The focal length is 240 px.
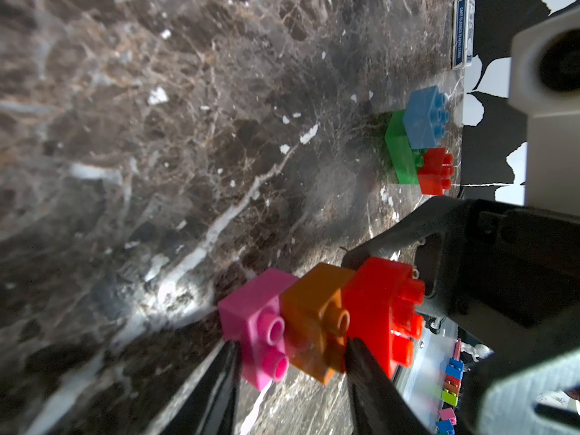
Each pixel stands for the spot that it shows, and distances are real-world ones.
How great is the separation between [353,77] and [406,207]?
0.170 meters

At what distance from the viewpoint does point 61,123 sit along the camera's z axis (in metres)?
0.060

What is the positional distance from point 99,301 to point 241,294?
4.8cm

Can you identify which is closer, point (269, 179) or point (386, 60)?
point (269, 179)

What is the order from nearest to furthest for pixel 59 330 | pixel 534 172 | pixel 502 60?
pixel 59 330
pixel 534 172
pixel 502 60

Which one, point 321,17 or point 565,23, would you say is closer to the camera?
point 565,23

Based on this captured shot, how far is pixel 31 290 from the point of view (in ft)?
0.196

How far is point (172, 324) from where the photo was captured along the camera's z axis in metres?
0.088

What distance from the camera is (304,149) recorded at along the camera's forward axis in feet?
0.437

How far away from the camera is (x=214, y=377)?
0.244 ft

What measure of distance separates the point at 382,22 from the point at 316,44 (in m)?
0.102

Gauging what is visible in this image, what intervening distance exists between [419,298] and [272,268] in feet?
0.216

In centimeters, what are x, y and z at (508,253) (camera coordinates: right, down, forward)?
(10.6, 1.6, 11.8)

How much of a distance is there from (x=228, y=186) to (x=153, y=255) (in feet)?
0.118

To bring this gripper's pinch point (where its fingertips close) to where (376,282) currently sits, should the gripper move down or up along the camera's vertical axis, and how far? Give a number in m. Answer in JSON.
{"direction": "up", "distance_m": 0.023}

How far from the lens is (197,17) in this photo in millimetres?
83

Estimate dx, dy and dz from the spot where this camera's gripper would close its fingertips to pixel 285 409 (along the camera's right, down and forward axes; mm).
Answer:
(-2, 56, 48)

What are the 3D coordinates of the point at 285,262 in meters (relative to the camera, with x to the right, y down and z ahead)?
(-0.003, 0.022, 0.131)

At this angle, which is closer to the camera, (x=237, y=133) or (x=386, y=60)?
(x=237, y=133)

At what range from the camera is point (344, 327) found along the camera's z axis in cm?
9.2

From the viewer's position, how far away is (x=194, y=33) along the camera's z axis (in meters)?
0.082

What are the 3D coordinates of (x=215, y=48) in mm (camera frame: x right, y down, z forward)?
(-27, -59, 89)

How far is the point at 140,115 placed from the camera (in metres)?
0.073

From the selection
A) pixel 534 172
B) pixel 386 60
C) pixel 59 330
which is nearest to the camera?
pixel 59 330

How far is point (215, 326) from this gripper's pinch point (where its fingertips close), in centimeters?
3.1

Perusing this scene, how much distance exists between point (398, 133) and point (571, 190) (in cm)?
12.2

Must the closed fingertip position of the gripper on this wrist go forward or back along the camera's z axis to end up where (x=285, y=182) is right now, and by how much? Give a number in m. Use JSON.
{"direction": "forward", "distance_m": 0.028}
